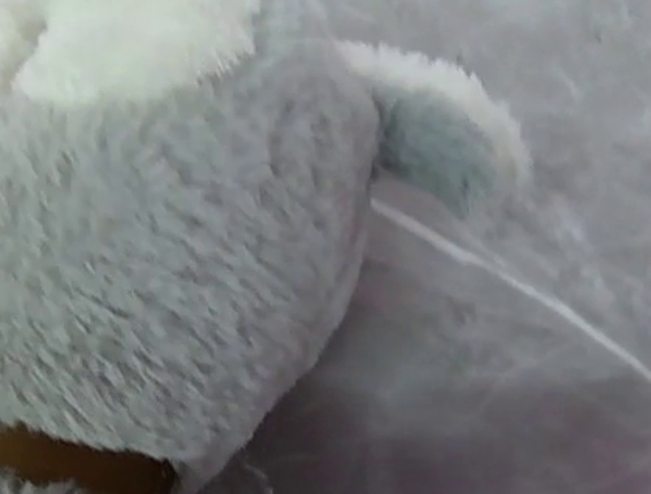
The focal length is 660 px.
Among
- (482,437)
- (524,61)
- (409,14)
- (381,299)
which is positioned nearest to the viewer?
(482,437)

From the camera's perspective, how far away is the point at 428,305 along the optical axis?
0.219m

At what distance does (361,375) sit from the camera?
0.204 metres

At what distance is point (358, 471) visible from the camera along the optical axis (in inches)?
7.31

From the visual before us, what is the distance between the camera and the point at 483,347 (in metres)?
0.208

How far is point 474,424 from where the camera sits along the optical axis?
19.2 cm

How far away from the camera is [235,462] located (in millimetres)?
190

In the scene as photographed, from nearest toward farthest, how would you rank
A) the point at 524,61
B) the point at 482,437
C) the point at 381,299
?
the point at 482,437, the point at 381,299, the point at 524,61

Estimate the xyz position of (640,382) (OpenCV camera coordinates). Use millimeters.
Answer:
(102, 45, 194)

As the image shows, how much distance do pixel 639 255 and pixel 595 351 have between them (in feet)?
0.158

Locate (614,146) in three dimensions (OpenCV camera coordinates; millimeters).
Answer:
(123, -44, 261)

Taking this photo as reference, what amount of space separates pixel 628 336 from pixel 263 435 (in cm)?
12.6

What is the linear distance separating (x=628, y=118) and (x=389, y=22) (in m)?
0.129

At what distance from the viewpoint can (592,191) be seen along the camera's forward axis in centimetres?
24.6

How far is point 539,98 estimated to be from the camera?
280 mm

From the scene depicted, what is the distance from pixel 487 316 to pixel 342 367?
52 millimetres

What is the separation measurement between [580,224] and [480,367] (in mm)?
74

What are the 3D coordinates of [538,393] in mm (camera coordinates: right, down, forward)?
(66, 46, 196)

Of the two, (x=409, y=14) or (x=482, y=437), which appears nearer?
(x=482, y=437)

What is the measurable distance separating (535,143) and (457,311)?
0.297 ft

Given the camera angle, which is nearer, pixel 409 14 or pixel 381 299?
pixel 381 299

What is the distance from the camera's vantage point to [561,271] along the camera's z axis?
224 millimetres

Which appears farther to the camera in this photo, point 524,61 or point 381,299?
point 524,61
